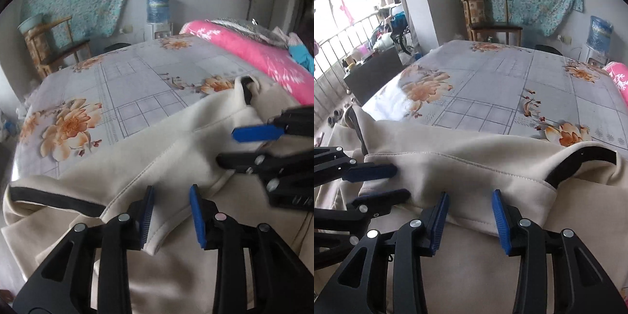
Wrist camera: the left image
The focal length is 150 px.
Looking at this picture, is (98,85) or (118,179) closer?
(118,179)

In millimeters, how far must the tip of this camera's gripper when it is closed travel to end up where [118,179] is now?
50

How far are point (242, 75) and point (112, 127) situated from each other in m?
0.281

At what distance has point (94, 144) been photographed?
18.0cm

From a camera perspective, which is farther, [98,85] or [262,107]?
[98,85]

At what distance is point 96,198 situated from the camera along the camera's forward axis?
0.118 m

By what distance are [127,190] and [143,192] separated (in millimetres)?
13

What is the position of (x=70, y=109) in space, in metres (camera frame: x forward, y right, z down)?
(0.228, -0.161, -0.084)

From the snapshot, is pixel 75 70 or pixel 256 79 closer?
pixel 256 79

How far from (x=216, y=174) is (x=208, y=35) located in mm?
583

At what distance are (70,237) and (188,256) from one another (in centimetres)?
8.9

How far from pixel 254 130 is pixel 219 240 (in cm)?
10.5

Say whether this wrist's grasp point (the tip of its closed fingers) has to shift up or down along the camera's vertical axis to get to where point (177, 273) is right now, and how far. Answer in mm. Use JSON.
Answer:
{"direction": "down", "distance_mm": 61}

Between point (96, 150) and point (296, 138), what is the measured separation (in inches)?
11.06

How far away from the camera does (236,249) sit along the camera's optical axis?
4.9cm

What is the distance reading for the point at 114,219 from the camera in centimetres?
7.7

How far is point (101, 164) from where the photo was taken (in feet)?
0.469

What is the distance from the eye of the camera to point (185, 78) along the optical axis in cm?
24.7

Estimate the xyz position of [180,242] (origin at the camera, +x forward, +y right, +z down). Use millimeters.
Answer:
(106, 18, 70)

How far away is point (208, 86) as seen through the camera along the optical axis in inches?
8.95

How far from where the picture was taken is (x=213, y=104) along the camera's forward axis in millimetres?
168

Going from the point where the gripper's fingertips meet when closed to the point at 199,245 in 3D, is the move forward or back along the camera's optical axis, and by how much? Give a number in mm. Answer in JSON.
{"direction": "back", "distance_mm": 28}

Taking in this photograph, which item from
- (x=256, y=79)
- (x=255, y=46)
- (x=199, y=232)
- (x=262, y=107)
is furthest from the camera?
(x=255, y=46)

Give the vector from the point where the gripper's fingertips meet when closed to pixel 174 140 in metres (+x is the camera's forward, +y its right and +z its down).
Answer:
(0.021, 0.005, -0.049)

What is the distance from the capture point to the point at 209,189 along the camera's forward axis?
0.397ft

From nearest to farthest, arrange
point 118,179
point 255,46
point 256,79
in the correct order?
1. point 118,179
2. point 256,79
3. point 255,46

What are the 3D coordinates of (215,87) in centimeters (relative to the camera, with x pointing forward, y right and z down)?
(22.5, 10.0, -12.2)
